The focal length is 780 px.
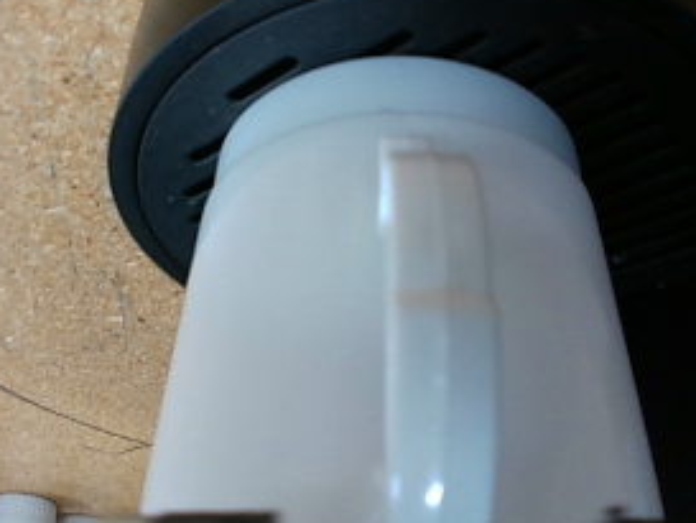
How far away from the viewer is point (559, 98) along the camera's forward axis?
0.399 feet

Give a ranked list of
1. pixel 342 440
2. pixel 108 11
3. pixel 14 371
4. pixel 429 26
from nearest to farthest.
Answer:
pixel 342 440 < pixel 429 26 < pixel 108 11 < pixel 14 371

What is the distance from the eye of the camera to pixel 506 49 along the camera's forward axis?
11.4cm

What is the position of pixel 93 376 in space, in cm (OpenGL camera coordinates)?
(-9.5, -4.3, -29.3)

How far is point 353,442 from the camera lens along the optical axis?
3.35 inches

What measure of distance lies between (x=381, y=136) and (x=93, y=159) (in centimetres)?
10.2

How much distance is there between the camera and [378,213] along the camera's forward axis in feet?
0.329

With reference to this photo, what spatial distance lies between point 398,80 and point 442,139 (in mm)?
12

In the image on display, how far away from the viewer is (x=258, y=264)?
103 millimetres

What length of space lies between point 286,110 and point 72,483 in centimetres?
35.1

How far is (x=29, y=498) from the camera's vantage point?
1.397ft

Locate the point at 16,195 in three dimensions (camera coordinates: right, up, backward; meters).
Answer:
(-0.084, 0.017, -0.199)

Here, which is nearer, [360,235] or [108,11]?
[360,235]

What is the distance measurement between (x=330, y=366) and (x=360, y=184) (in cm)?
2.6

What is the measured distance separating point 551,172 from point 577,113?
0.054 ft

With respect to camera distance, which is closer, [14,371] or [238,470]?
[238,470]

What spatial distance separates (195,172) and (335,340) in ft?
0.196

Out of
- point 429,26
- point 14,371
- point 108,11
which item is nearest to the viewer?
point 429,26

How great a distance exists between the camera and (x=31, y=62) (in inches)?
6.29

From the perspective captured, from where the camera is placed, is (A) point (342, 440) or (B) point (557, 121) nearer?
(A) point (342, 440)

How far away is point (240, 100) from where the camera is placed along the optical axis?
0.124 m

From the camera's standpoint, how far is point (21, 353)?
0.278 meters

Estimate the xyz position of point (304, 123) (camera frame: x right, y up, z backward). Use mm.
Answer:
(-6, 20, -113)
